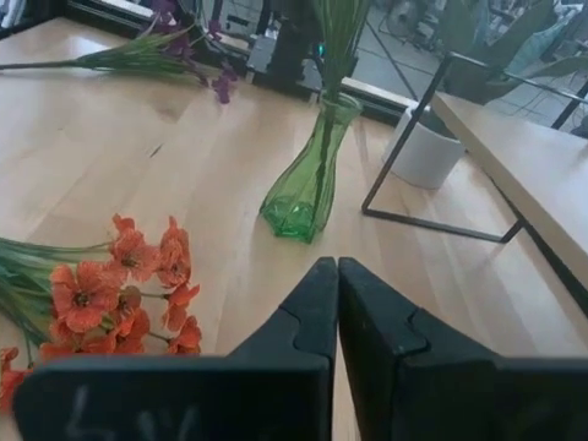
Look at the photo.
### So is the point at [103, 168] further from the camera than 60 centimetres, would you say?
no

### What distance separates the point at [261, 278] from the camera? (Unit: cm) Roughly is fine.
32 centimetres

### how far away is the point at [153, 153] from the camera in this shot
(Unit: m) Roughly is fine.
0.40 metres

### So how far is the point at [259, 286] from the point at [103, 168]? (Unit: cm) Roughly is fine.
18 centimetres

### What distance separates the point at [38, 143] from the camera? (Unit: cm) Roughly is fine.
35 centimetres

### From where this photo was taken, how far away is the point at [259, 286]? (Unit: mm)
310 millimetres

